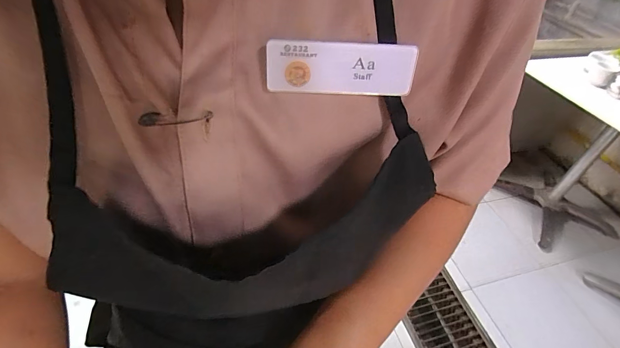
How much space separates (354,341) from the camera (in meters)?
0.240

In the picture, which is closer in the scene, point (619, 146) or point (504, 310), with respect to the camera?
point (504, 310)

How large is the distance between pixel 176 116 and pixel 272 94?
5.0cm

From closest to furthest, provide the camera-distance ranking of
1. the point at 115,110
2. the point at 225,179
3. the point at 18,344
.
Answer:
the point at 115,110, the point at 225,179, the point at 18,344

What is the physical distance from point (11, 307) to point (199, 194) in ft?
0.609

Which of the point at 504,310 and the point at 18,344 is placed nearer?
the point at 18,344

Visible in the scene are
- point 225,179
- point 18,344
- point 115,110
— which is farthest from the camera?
point 18,344

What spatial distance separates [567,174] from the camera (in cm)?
185.4

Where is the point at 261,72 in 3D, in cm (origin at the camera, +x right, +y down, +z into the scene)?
(-2.6, -5.3, 17.3)

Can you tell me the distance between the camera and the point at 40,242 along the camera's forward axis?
21.6 centimetres

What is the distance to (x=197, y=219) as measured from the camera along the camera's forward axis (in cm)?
18.1

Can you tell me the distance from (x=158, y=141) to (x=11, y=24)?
0.075 metres

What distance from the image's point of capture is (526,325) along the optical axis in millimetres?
1358

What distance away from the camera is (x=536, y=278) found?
5.069 ft

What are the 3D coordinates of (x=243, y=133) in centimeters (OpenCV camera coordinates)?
(-3.6, -2.2, 17.5)

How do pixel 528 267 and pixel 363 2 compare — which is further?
pixel 528 267

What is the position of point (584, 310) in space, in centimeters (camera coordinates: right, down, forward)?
(122.0, 60.6, 145.4)

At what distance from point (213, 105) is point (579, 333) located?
1.816 meters

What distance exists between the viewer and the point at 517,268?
1.583 metres

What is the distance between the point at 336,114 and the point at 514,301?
65.75 inches

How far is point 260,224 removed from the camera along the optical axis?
0.192 m

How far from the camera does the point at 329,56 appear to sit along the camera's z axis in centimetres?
16.2

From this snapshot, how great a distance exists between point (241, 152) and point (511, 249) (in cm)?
186.3
